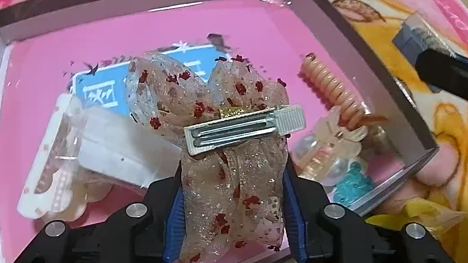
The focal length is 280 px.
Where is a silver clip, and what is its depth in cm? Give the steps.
Pixel: (245, 128)
Endpoints: (241, 113), (247, 141)
Apparent size = √((247 − 241)² + (141 − 113)²) = 29 px
Real size ≈ 1.0 cm
Depth = focal length × real size ÷ apparent size = 280 × 1.0 ÷ 29 = 9.7 cm
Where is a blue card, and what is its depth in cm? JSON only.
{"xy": [111, 86], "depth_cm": 18.2}
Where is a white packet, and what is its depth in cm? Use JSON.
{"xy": [120, 148], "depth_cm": 12.4}
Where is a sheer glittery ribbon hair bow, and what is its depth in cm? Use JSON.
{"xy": [231, 188], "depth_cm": 9.9}
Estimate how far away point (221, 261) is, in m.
0.127
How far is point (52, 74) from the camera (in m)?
0.181
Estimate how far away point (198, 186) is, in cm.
9.7
